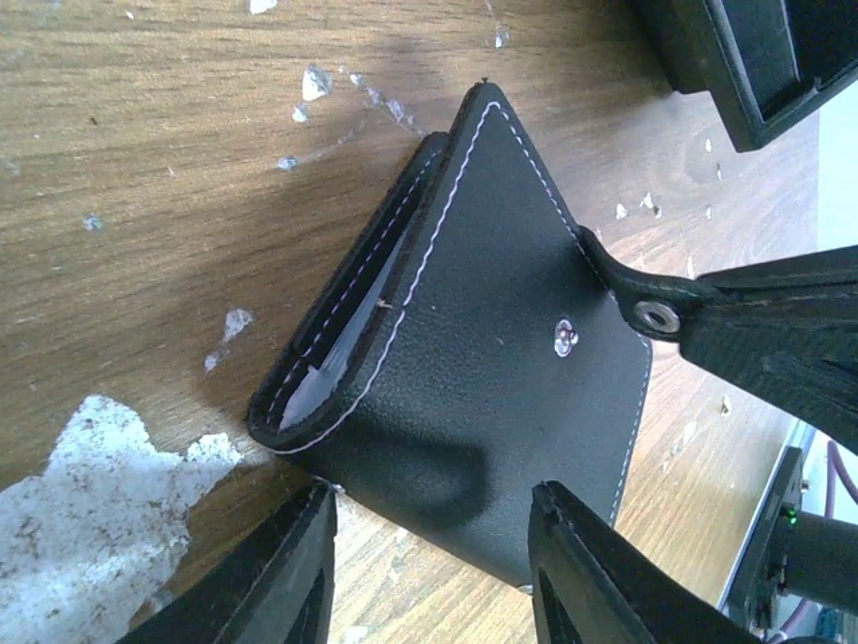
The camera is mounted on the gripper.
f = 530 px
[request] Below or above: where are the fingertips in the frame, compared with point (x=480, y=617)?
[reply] above
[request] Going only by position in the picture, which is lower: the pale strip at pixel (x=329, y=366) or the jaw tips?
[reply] the jaw tips
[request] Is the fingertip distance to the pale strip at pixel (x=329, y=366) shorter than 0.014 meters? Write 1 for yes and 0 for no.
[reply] 0
